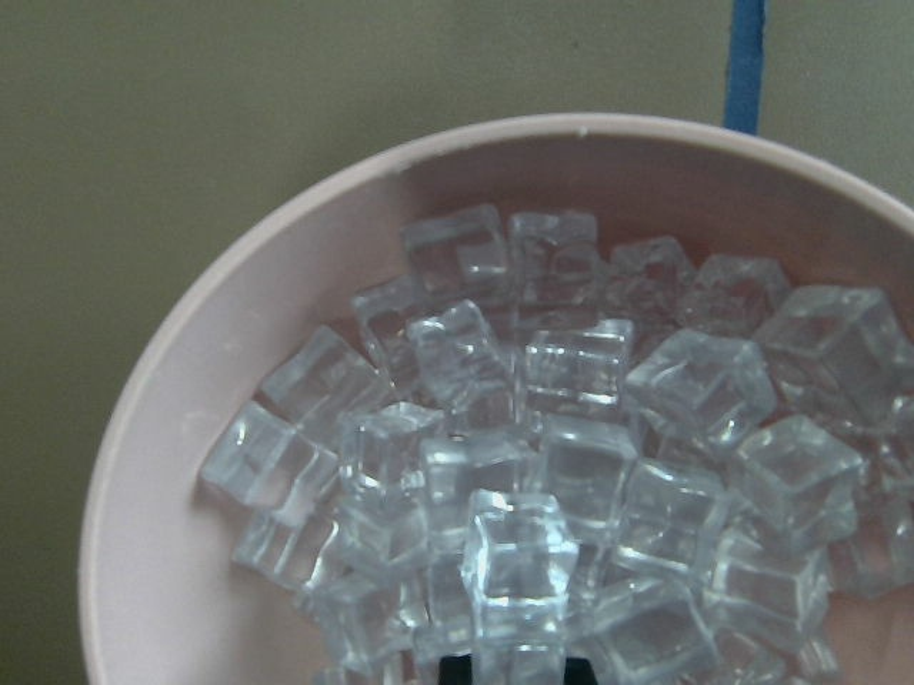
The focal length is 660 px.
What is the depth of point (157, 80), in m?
0.221
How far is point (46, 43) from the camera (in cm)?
22.3
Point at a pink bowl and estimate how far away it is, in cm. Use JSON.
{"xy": [173, 617], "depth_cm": 15.9}
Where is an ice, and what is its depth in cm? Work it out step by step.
Position in the image: (734, 293)
Endpoints: (729, 336), (736, 256)
Apparent span = sqrt((736 - 729)^2 + (336 - 256)^2) = 80 px
Real span ≈ 1.9 cm
Depth = focal length * real span / apparent span = 660 * 1.9 / 80 = 15.7 cm
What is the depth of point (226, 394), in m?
0.160
